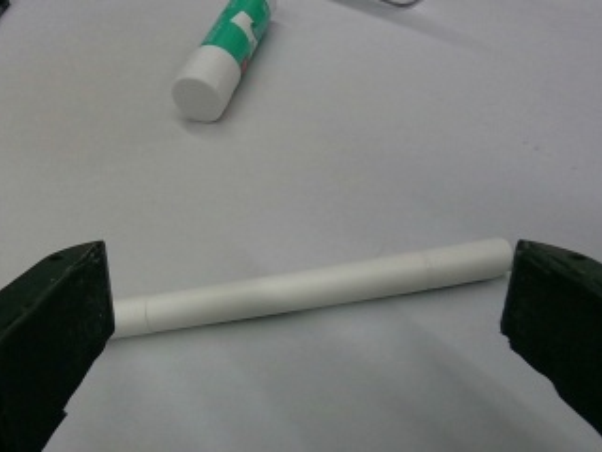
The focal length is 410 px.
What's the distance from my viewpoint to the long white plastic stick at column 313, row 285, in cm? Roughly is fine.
About 14cm.

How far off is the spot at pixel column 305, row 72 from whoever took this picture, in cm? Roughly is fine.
About 22cm.

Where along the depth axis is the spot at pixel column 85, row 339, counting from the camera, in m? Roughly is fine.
About 0.08m.

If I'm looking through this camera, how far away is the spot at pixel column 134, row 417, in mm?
About 119mm.

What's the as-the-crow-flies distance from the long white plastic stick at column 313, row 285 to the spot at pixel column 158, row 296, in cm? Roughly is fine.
About 5cm.

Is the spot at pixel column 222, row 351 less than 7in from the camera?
Yes.

